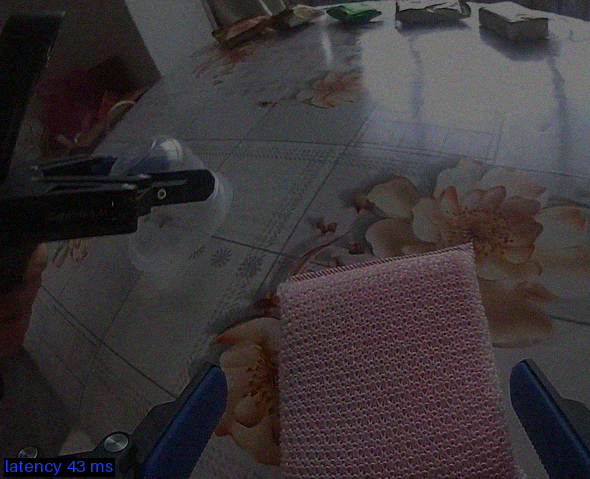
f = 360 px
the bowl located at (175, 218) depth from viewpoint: 0.201 m
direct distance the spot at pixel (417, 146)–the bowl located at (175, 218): 0.154 m
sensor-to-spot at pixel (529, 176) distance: 0.165 m
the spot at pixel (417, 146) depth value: 0.213 m
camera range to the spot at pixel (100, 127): 0.961 m
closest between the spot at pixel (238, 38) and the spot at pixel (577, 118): the spot at pixel (577, 118)
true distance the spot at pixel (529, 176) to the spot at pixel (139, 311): 0.243 m
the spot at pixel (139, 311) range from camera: 0.205 m
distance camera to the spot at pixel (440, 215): 0.170 m
